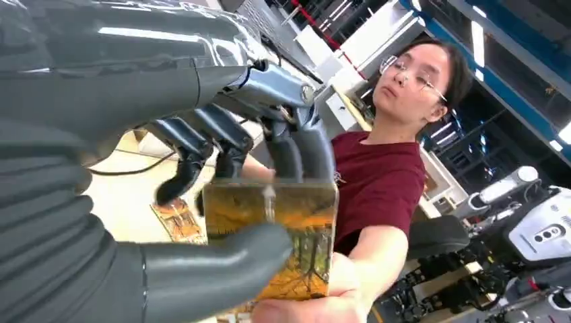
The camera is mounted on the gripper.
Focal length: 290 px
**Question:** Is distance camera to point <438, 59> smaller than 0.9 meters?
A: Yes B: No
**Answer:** A

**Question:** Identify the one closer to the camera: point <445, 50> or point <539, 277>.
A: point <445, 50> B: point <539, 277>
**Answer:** A

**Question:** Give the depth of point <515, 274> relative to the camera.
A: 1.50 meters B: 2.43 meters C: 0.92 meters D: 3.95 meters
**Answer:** A

